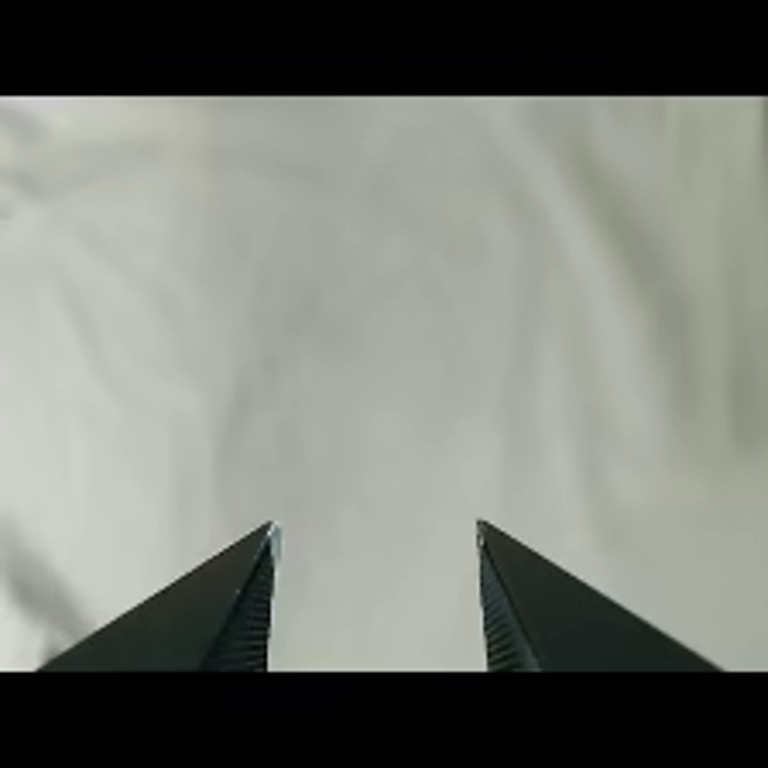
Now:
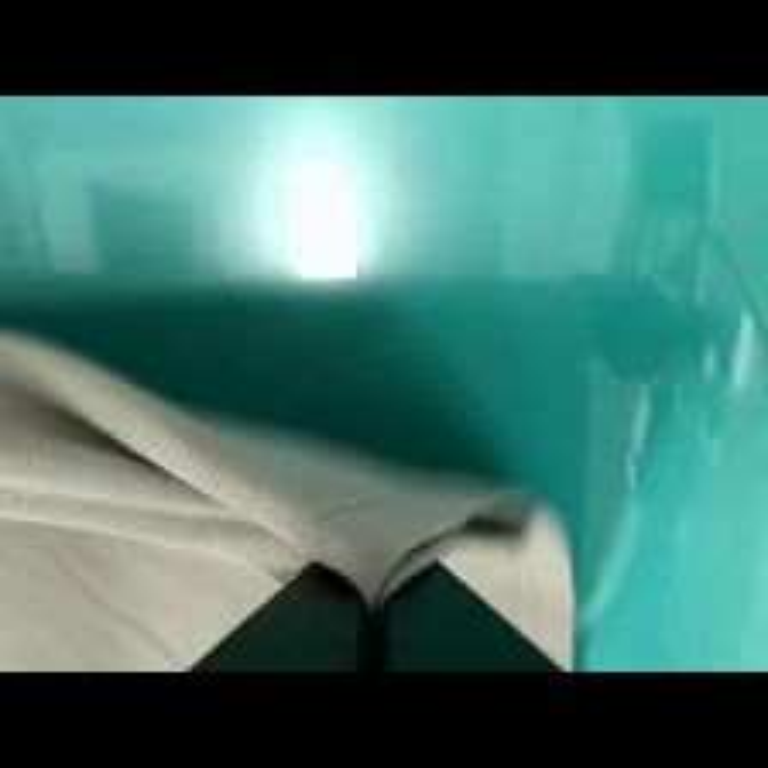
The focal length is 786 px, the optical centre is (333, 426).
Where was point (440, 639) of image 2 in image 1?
on the gripper
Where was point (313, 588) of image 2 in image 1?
on the gripper
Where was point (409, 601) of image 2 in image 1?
on the gripper
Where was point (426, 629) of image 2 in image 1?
on the gripper
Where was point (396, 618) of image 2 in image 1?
on the gripper
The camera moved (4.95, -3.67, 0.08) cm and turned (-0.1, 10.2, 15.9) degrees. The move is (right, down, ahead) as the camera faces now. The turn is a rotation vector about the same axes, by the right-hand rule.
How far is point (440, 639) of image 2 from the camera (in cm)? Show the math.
In image 1: it moves with the camera, so can't triangulate
Depth by eye ≈ 11.6 cm
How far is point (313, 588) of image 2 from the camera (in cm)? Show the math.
In image 1: it moves with the camera, so can't triangulate
Depth by eye ≈ 13.1 cm
